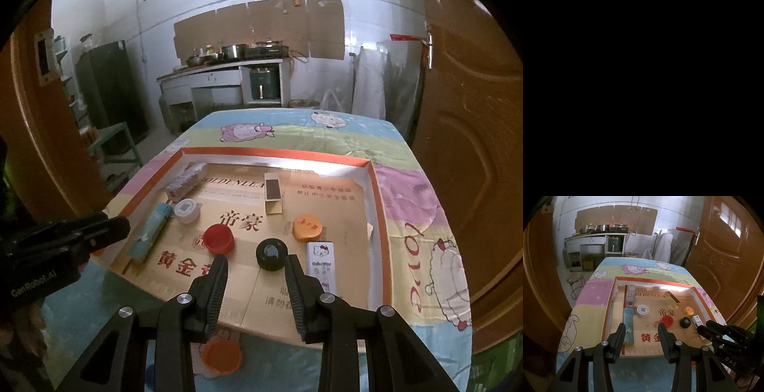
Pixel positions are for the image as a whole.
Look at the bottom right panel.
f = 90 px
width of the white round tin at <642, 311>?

about 1.2 inches

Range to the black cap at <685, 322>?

about 8.3 inches

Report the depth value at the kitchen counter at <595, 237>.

about 43.2 inches

